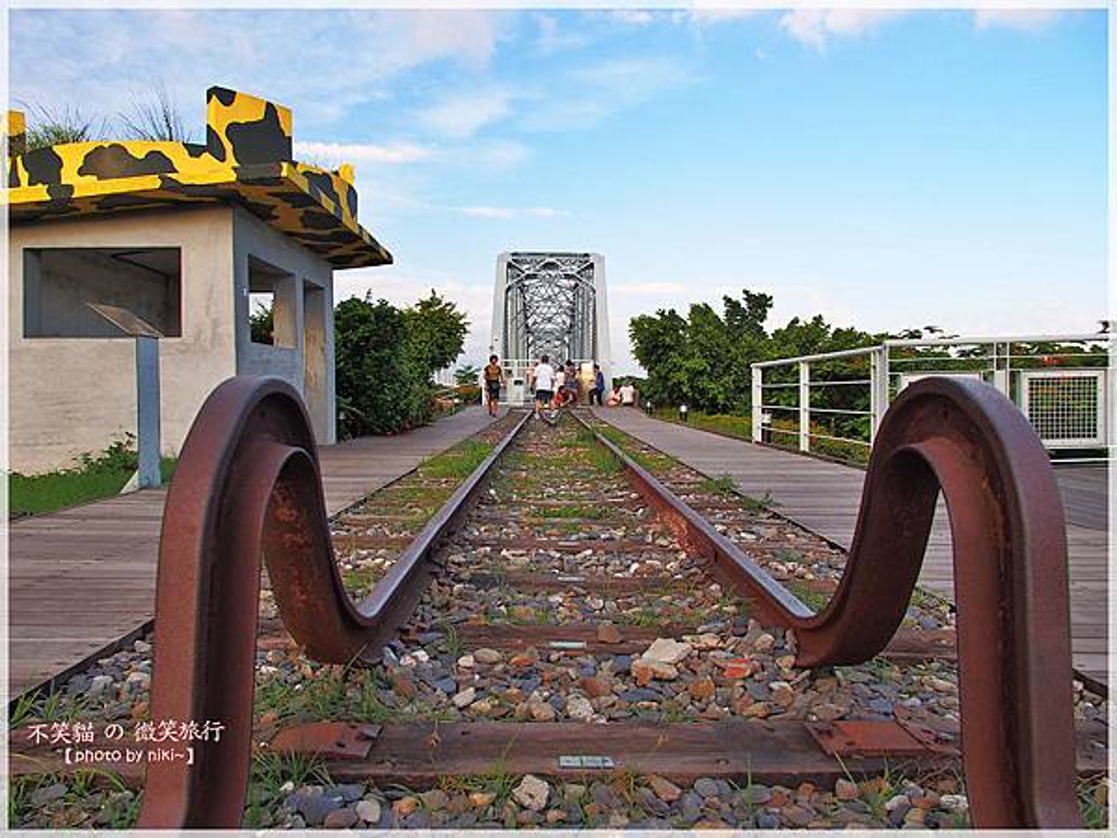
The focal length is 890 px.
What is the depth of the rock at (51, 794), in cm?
188.1
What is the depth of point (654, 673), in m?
2.650
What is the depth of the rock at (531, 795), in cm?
187.1
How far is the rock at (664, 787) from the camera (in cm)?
189.8
